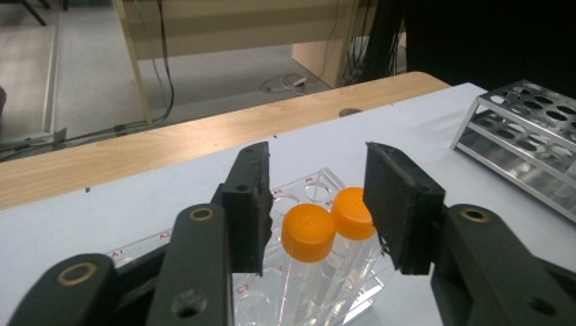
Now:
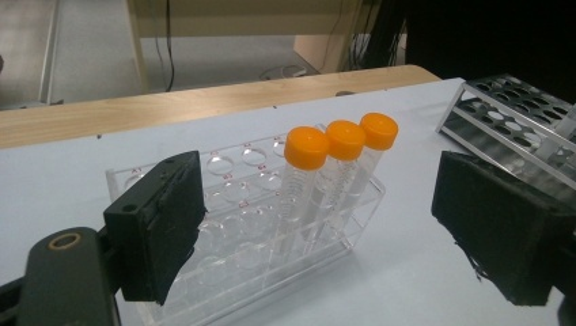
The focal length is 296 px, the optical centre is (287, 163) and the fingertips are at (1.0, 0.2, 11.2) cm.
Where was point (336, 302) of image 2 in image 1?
out of view
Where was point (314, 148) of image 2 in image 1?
[316, 238]
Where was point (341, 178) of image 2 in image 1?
[355, 257]
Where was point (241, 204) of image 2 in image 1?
[240, 289]
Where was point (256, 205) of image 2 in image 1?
[258, 290]
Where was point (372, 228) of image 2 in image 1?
[393, 283]
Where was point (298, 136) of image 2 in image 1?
[296, 220]
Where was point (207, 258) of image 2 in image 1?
out of view
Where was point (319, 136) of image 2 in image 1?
[323, 217]
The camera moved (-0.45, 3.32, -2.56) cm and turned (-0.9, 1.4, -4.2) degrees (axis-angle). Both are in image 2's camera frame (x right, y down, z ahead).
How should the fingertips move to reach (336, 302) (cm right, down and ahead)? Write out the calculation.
Match in image 1: out of view, so can't triangulate
Depth by eye ≈ 20.7 cm
Right of the camera = (x - centre x) · depth / focal length = (336 - 287) · 20.7 / 296 = 3.4 cm
Down from the camera = (y - centre y) · depth / focal length = (302 - 163) · 20.7 / 296 = 9.7 cm
Offset = (right, down, depth) - fingertips = (3.4, 9.7, 20.7) - (1.0, 0.2, 11.2) = (2.4, 9.5, 9.5) cm
If I closed now, would that point be between the fingertips? no
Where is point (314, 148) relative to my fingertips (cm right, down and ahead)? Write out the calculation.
Match in image 1: (316, 238)
Lens distortion: small
Without the rotation = (316, 238) rotated by (0.9, -1.4, 4.2) degrees = (303, 235)
Shift in y = 235 - 148 = 87 px
Pixels from centre = 235 - 163 = 72 px
Depth = (focal length · move down - pixels from centre · move ahead) / shift = (296 · 3.32 - 72 · (-2.56)) / 87 = (982.72 - (-184.32)) / 87 = 1167.04 / 87 = 13.4 cm
Right of the camera = (x - centre x) · depth / focal length = (314 - 287) · 13.4 / 296 = 1.2 cm
Down from the camera = (y - centre y) · depth / focal length = (148 - 163) · 13.4 / 296 = -0.7 cm
Offset = (right, down, depth) - fingertips = (1.2, -0.7, 13.4) - (1.0, 0.2, 11.2) = (0.2, -0.9, 2.2) cm
If I closed now, would that point be between the fingertips? no
